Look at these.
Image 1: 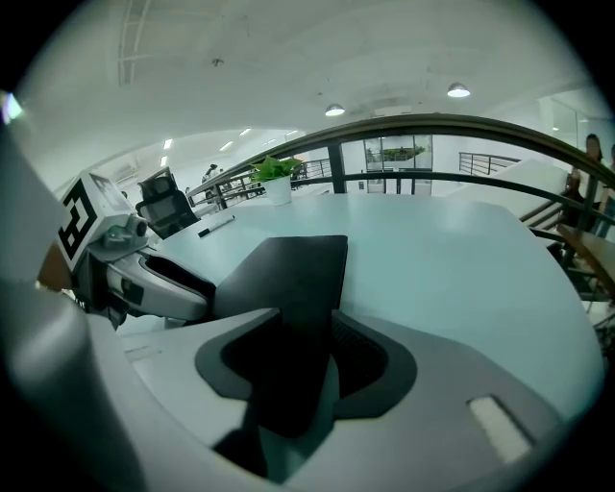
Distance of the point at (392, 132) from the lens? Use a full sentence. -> The camera is separated from the point at (392, 132) by 0.445 m.
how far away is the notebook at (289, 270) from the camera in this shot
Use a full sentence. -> The camera is separated from the notebook at (289, 270) by 0.148 m.
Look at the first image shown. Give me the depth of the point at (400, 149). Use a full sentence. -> From the lens, the point at (400, 149) is about 5.301 m away.
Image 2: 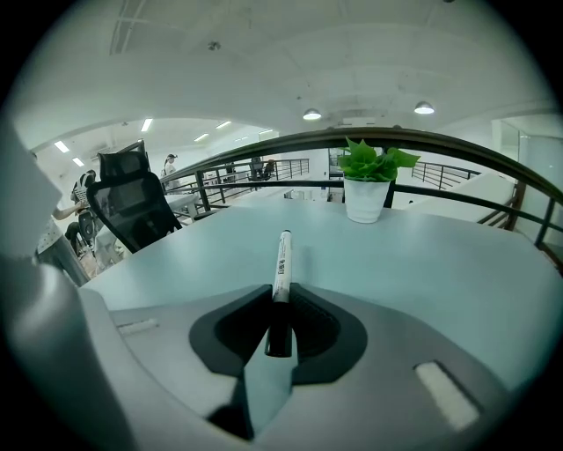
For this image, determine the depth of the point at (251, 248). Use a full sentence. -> Seen from the camera, the point at (251, 248) lies at a depth of 0.246 m.
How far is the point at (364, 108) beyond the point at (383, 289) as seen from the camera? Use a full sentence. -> The depth gap between the point at (383, 289) and the farther point at (364, 108) is 3.812 m.
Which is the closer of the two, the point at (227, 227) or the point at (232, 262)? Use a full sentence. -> Comparing the point at (227, 227) and the point at (232, 262), the smaller distance from the camera belongs to the point at (232, 262).
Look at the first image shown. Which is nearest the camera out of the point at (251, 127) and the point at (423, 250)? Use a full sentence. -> Between the point at (251, 127) and the point at (423, 250), the one more in the foreground is the point at (423, 250).
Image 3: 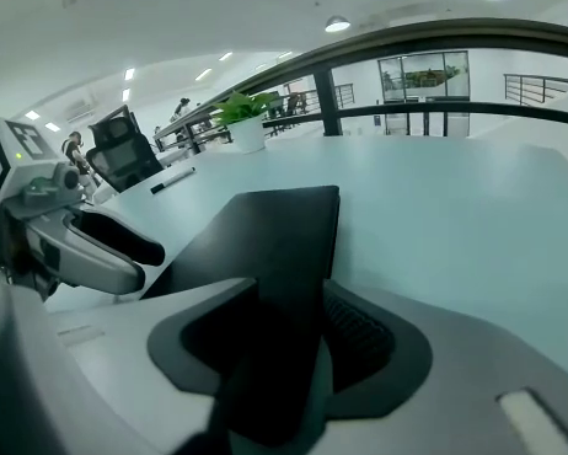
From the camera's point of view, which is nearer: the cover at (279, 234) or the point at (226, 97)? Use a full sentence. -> The nearer to the camera, of the cover at (279, 234) and the point at (226, 97), is the cover at (279, 234).
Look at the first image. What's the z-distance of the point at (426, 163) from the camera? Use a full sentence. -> The point at (426, 163) appears at a camera distance of 5.099 m.
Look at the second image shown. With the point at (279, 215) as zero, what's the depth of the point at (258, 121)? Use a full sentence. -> Relative to the camera, the point at (258, 121) is deeper than the point at (279, 215) by 3.328 m.
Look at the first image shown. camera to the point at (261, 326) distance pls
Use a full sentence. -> The distance from the camera to the point at (261, 326) is 0.077 m.
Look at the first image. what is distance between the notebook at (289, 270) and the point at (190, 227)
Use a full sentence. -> From the notebook at (289, 270) to the point at (190, 227) it is 0.758 m.
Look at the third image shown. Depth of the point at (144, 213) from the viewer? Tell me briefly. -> The camera depth at the point at (144, 213) is 0.362 m.
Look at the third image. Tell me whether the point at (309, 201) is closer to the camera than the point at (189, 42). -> Yes
